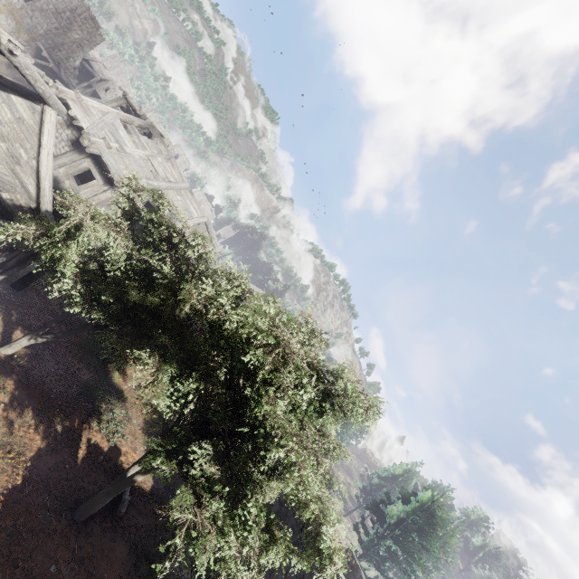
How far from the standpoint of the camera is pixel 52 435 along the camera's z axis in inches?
351

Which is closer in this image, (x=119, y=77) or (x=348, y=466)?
(x=348, y=466)

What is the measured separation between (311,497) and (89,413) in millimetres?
9347

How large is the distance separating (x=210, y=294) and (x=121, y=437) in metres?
8.19

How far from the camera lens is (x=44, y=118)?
1098 centimetres

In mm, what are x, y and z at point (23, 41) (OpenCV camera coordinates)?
(-21167, -19730, 23000)

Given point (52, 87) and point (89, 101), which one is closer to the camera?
point (52, 87)

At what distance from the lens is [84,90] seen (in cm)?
4634

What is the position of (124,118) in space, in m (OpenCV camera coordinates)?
(-9.76, -10.13, 17.11)

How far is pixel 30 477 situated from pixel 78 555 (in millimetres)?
2262

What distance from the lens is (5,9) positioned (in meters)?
22.3

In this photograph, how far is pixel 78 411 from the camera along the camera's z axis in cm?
1024

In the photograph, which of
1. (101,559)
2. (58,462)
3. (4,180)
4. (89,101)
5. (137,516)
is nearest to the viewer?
(101,559)

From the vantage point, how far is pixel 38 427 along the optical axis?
28.5 ft

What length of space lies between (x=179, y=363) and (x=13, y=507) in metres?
4.59

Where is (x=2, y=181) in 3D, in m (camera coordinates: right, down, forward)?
(-10.02, -3.77, 10.10)

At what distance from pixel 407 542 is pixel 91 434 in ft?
75.0

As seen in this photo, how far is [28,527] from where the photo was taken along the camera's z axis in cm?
656

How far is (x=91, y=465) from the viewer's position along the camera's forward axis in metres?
9.36

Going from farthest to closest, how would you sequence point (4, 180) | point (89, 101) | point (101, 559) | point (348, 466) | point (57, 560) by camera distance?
point (348, 466) > point (89, 101) > point (4, 180) > point (101, 559) > point (57, 560)

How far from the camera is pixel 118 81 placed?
74.2 meters

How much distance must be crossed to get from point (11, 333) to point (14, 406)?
373cm

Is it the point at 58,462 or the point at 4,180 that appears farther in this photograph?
the point at 4,180
